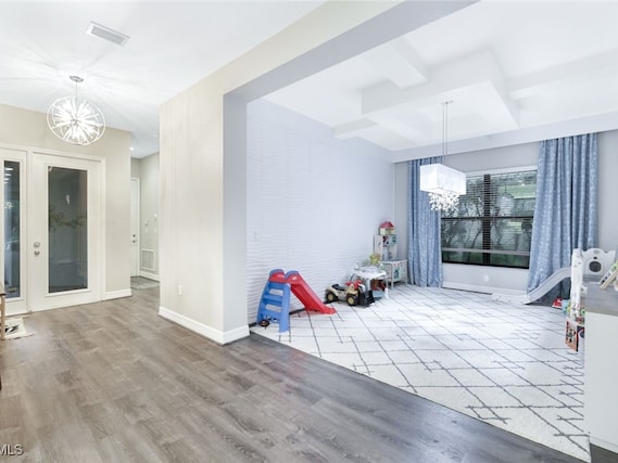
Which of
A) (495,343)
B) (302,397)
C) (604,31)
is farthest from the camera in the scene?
(495,343)

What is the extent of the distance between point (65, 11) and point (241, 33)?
1.31 m

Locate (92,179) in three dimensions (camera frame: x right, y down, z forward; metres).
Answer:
(-3.47, -0.84, 4.85)

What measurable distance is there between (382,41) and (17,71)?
3643 millimetres

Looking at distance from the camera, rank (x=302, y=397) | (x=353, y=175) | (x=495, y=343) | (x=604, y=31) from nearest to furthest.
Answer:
(x=302, y=397) → (x=604, y=31) → (x=495, y=343) → (x=353, y=175)

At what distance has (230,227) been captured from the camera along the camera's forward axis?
333 cm

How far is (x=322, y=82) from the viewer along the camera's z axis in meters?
3.65

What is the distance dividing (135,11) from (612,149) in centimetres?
642

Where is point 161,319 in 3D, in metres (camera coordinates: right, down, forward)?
(-1.96, 1.16, 4.05)

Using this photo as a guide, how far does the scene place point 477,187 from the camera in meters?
6.22

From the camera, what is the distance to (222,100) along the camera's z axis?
10.6 feet

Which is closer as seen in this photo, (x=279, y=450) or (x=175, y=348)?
(x=279, y=450)

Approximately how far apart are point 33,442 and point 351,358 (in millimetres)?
2352

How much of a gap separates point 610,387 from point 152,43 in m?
4.10

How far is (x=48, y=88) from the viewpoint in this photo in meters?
3.54

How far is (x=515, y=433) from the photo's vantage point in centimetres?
197

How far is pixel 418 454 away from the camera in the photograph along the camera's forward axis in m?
1.75

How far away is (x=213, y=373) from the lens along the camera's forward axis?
8.59ft

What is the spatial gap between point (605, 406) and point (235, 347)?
9.15 ft

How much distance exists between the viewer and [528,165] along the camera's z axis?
18.5 ft

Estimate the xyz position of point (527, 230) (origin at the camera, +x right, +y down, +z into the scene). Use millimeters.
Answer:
(3870, -21, 5753)

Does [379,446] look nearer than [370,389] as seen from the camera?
Yes

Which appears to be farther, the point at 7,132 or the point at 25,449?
the point at 7,132
